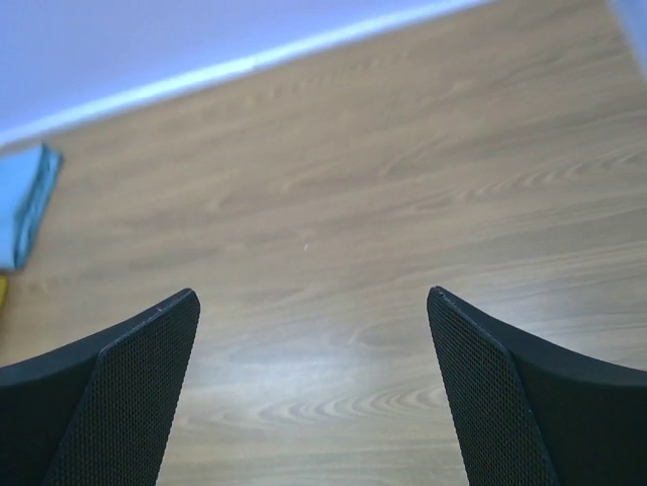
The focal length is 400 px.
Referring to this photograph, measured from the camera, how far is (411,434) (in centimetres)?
38.8

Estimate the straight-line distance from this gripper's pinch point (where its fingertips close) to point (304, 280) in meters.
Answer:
0.331

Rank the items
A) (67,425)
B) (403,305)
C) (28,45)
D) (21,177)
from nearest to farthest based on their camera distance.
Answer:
1. (67,425)
2. (403,305)
3. (28,45)
4. (21,177)

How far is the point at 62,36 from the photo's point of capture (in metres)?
0.597

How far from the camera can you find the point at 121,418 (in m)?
0.097

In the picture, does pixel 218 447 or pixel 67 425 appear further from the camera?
pixel 218 447

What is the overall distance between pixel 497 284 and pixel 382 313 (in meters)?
0.125

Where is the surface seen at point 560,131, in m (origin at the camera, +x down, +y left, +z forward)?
(-0.132, -0.272, 0.456)

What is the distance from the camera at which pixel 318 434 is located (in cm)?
41.2

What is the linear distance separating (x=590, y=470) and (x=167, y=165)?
2.101ft

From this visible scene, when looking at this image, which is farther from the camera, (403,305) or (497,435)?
(403,305)

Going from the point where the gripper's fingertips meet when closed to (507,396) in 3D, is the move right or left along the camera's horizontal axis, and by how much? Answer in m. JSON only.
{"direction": "right", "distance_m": 0.046}

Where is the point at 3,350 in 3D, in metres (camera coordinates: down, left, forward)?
(0.154, 0.472, 0.573)

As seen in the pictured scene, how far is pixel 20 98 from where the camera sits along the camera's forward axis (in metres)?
0.706

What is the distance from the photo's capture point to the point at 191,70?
66.9 centimetres

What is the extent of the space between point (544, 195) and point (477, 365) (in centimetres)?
39.7

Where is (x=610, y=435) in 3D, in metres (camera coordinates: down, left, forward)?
(0.027, -0.040, 0.056)

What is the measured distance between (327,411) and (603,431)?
1.290 feet

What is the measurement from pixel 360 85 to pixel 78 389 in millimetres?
553

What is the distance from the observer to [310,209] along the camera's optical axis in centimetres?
51.2

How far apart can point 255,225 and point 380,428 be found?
288 mm

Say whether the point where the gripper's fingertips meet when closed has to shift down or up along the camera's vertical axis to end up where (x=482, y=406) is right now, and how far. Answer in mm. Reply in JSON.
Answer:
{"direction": "down", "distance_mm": 22}

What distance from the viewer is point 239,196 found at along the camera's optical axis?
21.67 inches

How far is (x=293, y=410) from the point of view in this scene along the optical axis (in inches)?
16.85

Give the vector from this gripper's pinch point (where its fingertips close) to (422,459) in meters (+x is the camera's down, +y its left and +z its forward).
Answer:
(0.186, -0.098, 0.229)

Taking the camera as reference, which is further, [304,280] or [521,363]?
[304,280]

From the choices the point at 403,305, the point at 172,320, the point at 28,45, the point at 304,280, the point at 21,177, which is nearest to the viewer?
the point at 172,320
